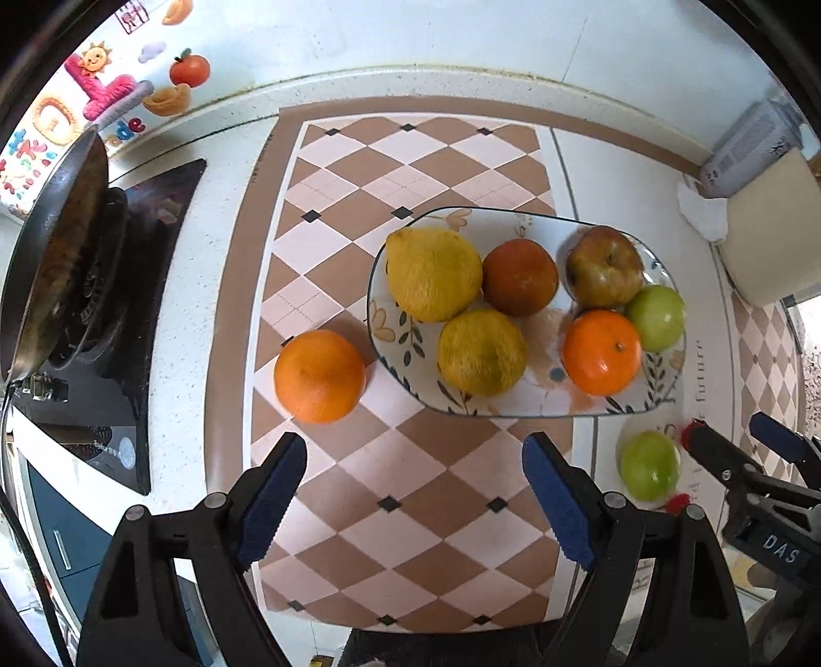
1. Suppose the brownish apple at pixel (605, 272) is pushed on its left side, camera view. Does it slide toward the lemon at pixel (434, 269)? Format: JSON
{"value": "no"}
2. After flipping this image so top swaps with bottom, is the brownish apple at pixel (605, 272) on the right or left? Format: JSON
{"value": "right"}
